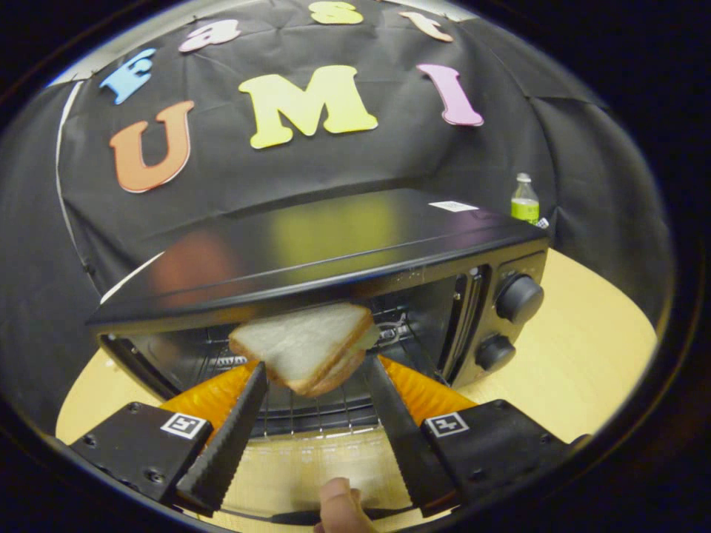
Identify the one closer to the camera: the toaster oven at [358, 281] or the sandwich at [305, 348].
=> toaster oven
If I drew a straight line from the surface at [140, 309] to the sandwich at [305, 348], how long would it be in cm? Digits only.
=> 11.6
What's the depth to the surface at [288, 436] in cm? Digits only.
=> 16.0
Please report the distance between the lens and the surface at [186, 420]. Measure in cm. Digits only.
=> 5.3
